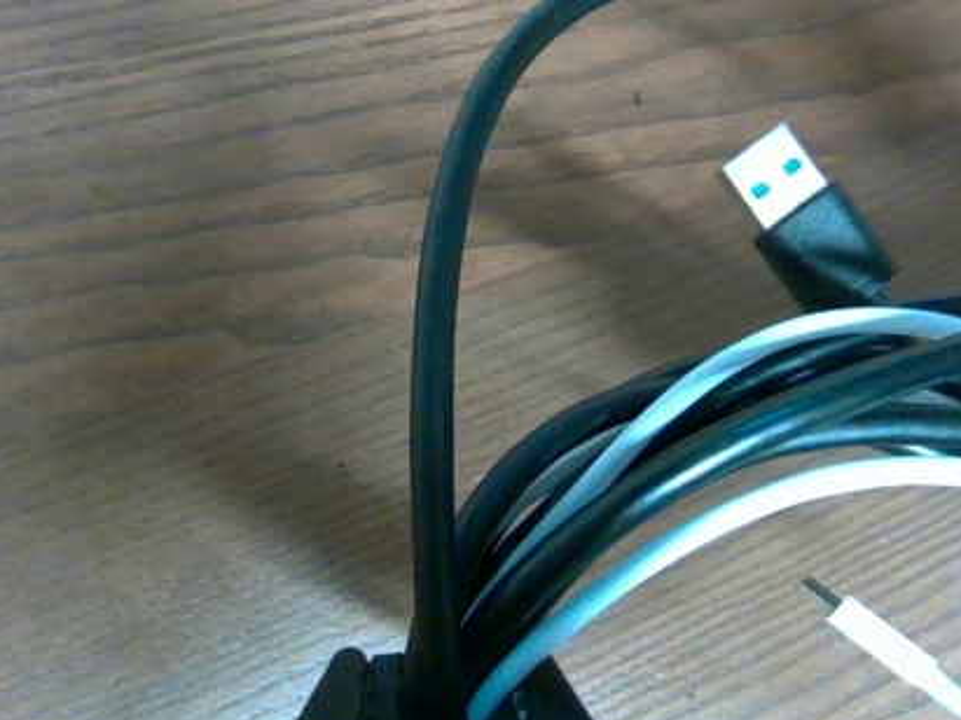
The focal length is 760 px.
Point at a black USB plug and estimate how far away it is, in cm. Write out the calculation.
Pixel: (819, 246)
Edges: (765, 256), (849, 200)
Size in the image = √((849 − 765)² + (256 − 200)²) = 101 px
Real size ≈ 1.5 cm
Distance from the camera = focal length × real size ÷ size in the image = 760 × 1.5 ÷ 101 = 11.3 cm
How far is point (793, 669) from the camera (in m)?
0.225
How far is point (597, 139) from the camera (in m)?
0.238
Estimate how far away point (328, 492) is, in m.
0.203
